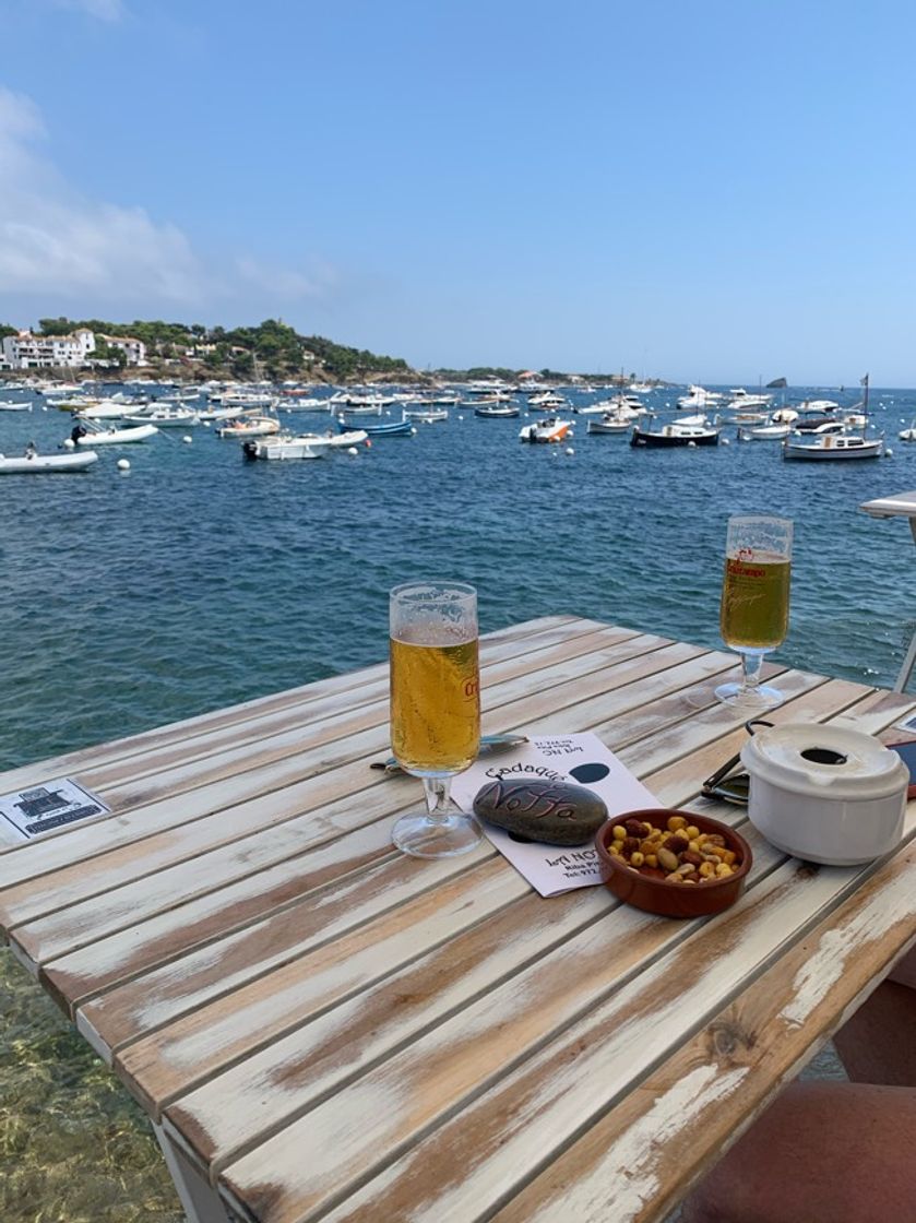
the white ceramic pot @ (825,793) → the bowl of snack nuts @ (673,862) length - 0.116 meters
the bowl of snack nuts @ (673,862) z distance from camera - 0.721 meters
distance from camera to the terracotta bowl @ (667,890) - 0.702 meters
